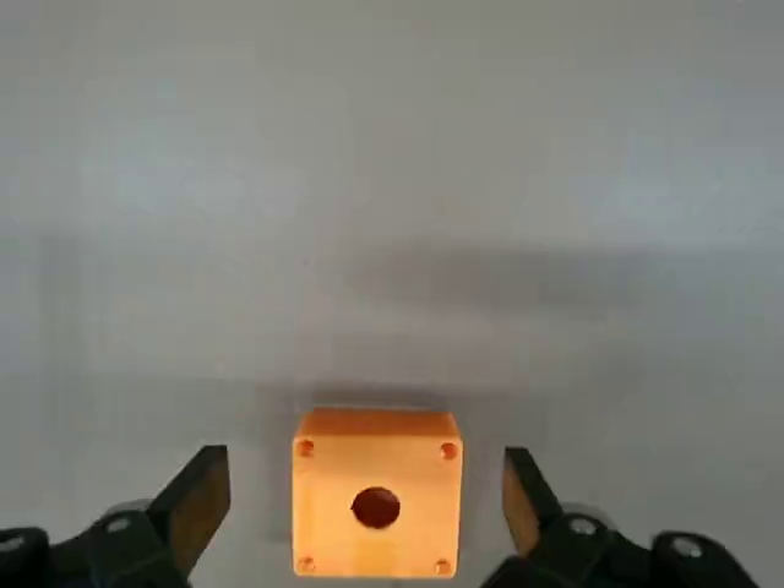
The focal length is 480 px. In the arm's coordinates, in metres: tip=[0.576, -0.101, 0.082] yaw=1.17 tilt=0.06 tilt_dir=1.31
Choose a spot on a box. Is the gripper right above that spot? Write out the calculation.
Box: pixel (375, 510)
Going straight down, the gripper lands at: (371, 382)
Error right in the image ≈ 0.001 m
Error up in the image ≈ -0.055 m
Image right, in the arm's axes = (cos(yaw), sin(yaw)) = (cos(1.17), sin(1.17)) = (0.390, 0.921)
Image up, in the arm's axes = (-sin(yaw), cos(yaw)) = (-0.921, 0.390)
Move = error right * image right + error up * image up = 0.001 * (0.390, 0.921) + (-0.055) * (-0.921, 0.390) = (0.051, -0.021) m
Target = tip + move = (0.576, -0.101) + (0.051, -0.021) = (0.627, -0.122) m
Distance to move = sqrt(0.051^2 + (-0.021)^2) = 0.055 m
Lined up (within 0.02 m)? 0.055 >= 0.02, so no
